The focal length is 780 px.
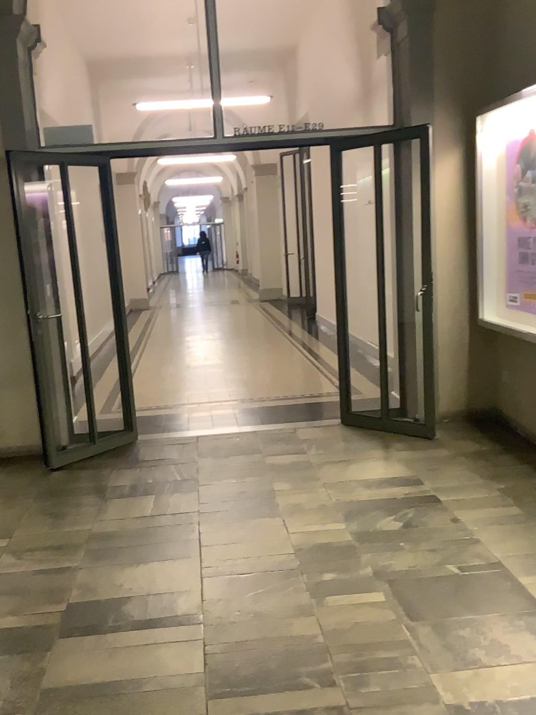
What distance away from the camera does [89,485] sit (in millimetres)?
4860

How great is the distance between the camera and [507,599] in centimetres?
314

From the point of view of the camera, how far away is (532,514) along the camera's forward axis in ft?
13.1

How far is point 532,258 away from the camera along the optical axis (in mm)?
4863

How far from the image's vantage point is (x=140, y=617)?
3.14m

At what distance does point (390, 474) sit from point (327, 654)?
2.10 m

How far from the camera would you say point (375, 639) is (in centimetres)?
289

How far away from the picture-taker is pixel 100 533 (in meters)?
4.07

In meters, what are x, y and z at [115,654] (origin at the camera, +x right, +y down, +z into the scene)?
(-0.57, 1.11, 2.87)

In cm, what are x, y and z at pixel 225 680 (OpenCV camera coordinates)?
(-15, 112, 267)

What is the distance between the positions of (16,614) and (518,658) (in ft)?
6.54

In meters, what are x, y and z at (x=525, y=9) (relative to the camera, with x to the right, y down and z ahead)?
(1.51, -2.04, 4.68)

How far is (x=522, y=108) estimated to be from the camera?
15.3 ft

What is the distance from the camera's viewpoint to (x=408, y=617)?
9.98 feet
